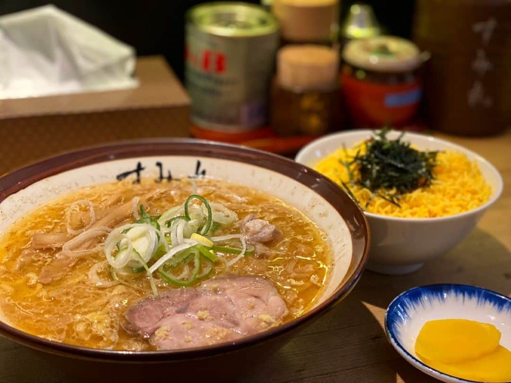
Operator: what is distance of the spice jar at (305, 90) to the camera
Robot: 0.711 meters.
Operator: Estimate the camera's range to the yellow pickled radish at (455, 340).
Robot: 0.460 meters.
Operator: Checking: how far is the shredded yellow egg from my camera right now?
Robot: 0.513 meters.
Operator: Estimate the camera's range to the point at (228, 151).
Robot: 0.517 meters.
